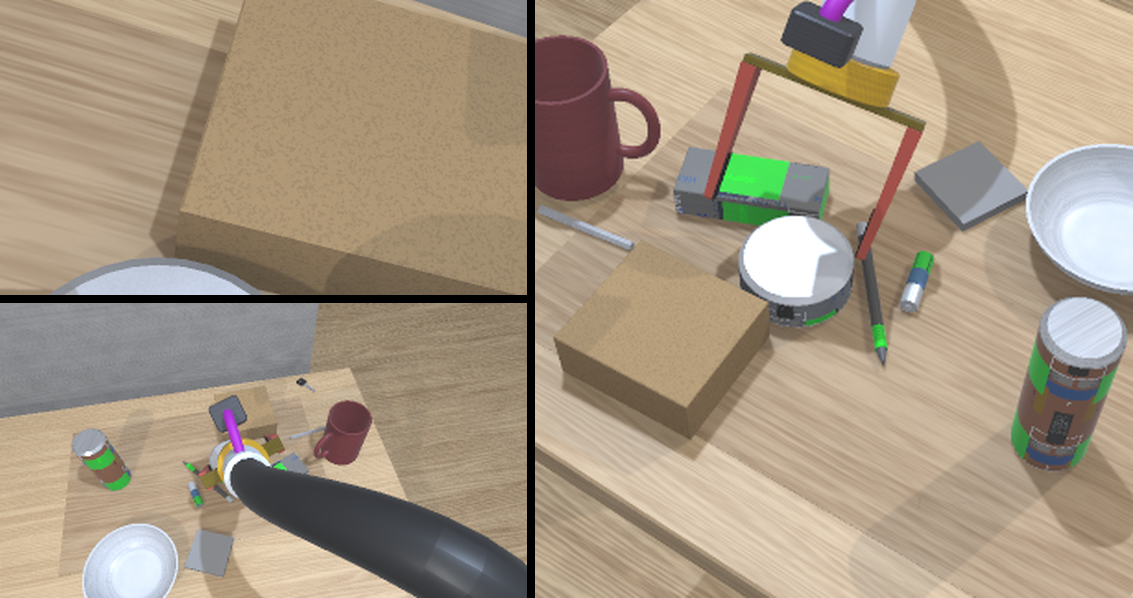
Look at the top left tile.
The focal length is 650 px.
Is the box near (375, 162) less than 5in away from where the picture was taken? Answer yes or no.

no

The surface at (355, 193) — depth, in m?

Close to 0.189m.

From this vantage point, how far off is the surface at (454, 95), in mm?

Around 217mm.

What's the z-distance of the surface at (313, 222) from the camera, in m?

Its depth is about 0.182m.

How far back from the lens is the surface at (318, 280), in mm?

198mm or so.

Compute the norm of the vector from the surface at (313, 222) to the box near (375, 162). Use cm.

It's about 3.0cm.

